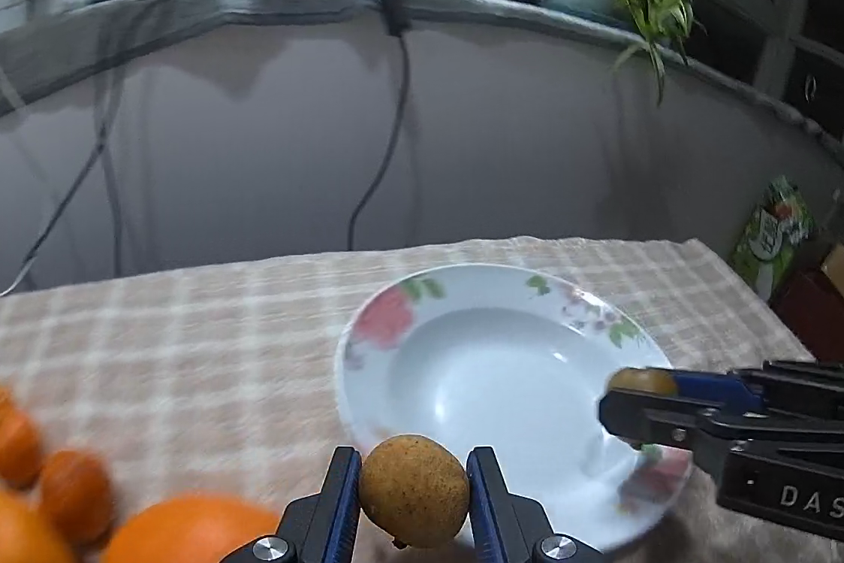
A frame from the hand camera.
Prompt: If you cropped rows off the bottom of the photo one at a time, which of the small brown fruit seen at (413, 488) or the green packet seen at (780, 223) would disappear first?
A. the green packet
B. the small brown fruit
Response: B. the small brown fruit

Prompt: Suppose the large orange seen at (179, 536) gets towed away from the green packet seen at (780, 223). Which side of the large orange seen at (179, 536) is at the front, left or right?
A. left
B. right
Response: A. left

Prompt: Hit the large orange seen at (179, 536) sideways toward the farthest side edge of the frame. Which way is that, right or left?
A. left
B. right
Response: B. right

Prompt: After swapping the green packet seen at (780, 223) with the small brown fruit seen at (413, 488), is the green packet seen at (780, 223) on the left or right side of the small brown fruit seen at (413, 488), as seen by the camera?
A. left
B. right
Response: A. left

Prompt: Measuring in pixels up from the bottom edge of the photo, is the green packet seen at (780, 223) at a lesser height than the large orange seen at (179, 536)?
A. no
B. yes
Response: A. no

